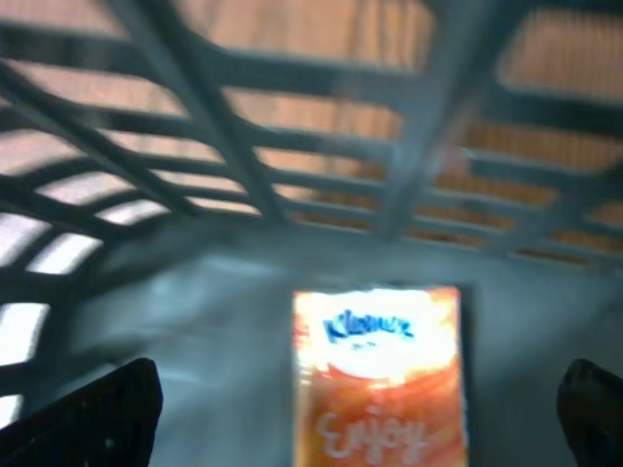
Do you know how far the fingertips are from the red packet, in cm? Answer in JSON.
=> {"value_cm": 3.2}
